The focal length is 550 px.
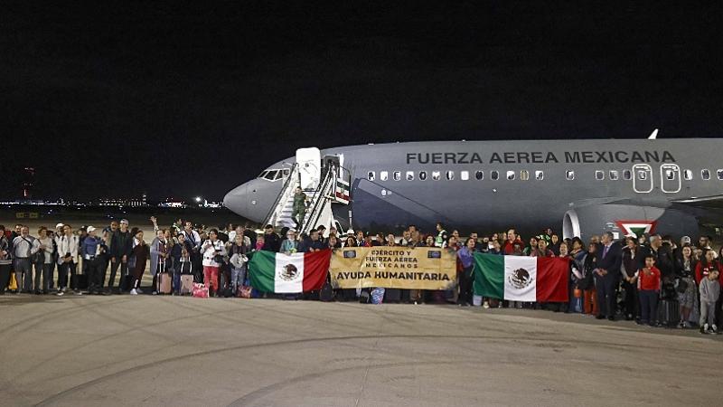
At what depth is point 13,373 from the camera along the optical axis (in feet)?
24.1

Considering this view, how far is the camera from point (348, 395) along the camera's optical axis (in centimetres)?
658

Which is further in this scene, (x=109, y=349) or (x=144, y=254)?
(x=144, y=254)

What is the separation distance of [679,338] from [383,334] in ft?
17.3

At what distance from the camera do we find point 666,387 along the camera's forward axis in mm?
6973

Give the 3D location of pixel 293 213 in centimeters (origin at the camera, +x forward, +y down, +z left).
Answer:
(1991, 37, 246)

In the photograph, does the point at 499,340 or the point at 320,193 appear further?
the point at 320,193

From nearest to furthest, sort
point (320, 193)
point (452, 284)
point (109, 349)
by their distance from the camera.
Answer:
1. point (109, 349)
2. point (452, 284)
3. point (320, 193)

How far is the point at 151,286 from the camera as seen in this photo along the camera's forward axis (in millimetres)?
15453

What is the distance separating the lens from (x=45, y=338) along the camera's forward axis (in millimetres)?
9195

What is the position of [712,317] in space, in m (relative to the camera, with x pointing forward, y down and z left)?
(10.34, 2.12, -6.57)

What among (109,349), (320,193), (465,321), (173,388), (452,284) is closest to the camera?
(173,388)

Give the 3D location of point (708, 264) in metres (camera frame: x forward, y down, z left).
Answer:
(10.69, 1.18, -6.71)

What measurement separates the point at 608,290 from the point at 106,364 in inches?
378

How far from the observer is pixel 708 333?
33.9 ft

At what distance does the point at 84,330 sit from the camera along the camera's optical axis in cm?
983

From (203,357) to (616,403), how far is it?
18.4 ft

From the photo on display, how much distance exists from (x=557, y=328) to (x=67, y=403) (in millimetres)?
8370

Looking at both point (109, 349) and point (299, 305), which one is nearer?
point (109, 349)

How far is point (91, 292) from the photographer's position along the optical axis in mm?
13812

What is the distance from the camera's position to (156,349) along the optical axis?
340 inches

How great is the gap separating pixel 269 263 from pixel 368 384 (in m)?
7.30

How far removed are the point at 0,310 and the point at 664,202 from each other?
20.3 m
